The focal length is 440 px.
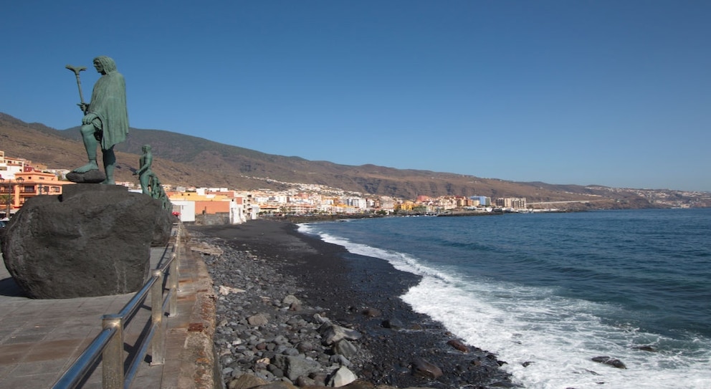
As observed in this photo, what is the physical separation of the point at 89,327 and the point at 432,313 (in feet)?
26.6

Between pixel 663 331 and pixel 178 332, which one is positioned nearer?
pixel 178 332

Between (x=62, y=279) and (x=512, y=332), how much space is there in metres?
7.81

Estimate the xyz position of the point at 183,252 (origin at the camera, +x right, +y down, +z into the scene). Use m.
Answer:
(-4.37, 1.48, 11.30)

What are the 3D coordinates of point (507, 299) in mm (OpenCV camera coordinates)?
(4205, 2889, 12273)

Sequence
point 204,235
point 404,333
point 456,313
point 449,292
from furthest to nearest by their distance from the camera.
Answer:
1. point 204,235
2. point 449,292
3. point 456,313
4. point 404,333

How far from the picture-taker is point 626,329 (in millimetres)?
9352

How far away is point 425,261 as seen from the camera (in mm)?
21891

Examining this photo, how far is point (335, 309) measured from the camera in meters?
10.8

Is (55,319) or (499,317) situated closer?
(55,319)

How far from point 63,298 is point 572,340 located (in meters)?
8.36

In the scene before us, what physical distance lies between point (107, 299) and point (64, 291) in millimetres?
489

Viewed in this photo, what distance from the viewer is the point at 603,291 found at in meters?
13.8

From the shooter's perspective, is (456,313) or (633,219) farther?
(633,219)

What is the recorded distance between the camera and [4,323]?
13.3 feet

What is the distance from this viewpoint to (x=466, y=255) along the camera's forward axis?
24.0 metres

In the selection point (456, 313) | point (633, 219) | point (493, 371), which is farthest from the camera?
point (633, 219)

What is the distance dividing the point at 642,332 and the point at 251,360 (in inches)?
311

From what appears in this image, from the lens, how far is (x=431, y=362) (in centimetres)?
740

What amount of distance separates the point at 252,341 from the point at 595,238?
35.0 m

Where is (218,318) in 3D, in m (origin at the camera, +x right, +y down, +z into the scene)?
(-2.54, 2.29, 8.21)

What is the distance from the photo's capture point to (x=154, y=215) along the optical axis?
17.6 ft

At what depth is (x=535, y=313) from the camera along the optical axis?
1062 cm
